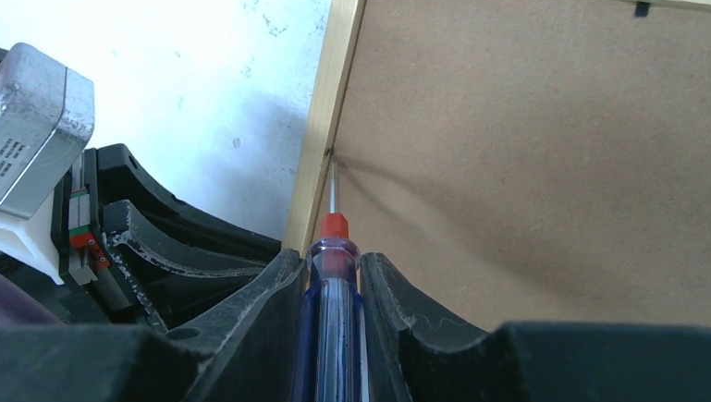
Q: If I'm looking through this camera, how far away is pixel <603, 79>? Reply in plain English.
A: The camera sees pixel <603, 79> at a depth of 0.167 m.
Q: Under 0.06 m from the camera, pixel <705, 54>? Reply YES or NO.
A: NO
Q: Range to the screwdriver seen at <332, 310>? Reply in plain English.
A: The distance from the camera to the screwdriver seen at <332, 310> comes out to 0.111 m.
Q: What's the z-distance of pixel <615, 189> from the camera? Reply in plain English.
A: Seen from the camera, pixel <615, 189> lies at a depth of 0.171 m.
Q: Camera distance of pixel <339, 386>? Reply in plain English.
A: The picture puts pixel <339, 386> at a depth of 0.092 m.
